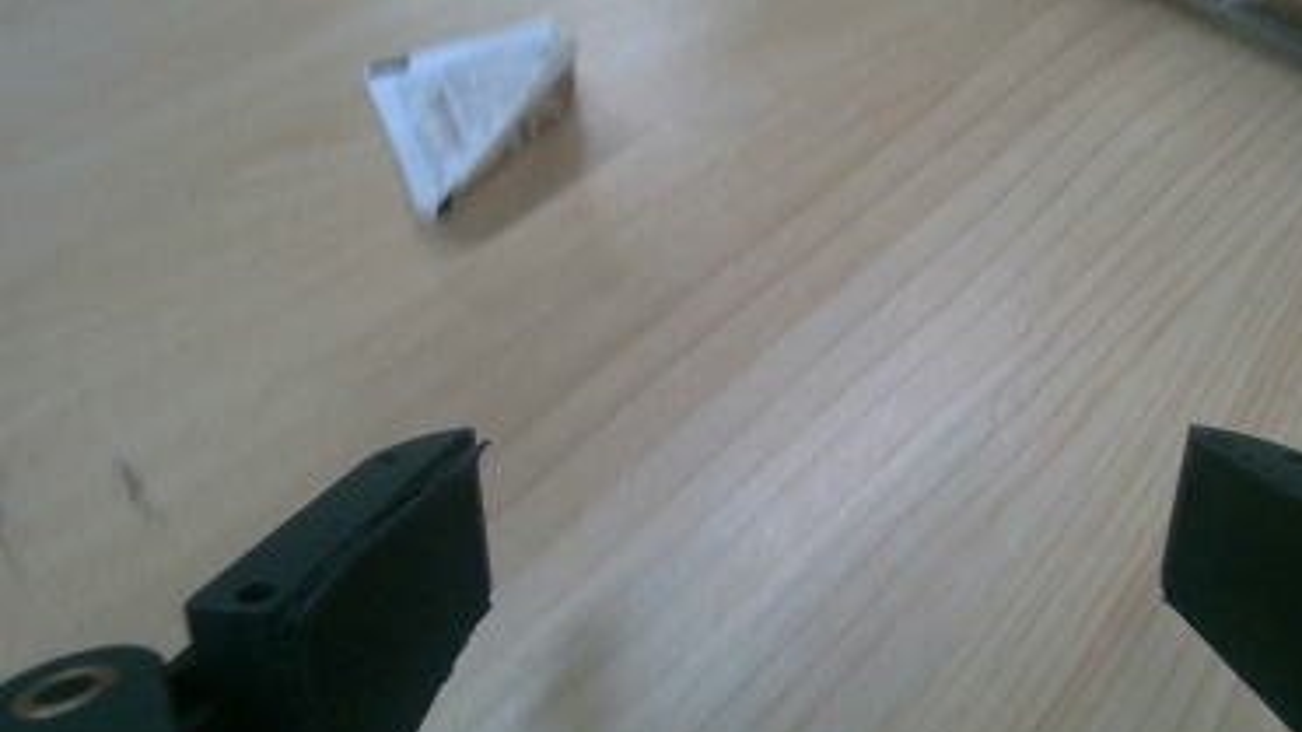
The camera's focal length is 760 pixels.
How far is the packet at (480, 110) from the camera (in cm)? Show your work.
Real size ≈ 4.7 cm
Opposite edges: (393, 146), (571, 73)
Size in pixels = √((571 − 393)² + (146 − 73)²) = 192 px
Depth = focal length × real size / size in pixels = 760 × 4.7 / 192 = 18.6 cm
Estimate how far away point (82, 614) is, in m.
0.131
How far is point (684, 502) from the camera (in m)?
0.141
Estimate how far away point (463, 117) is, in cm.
17.1
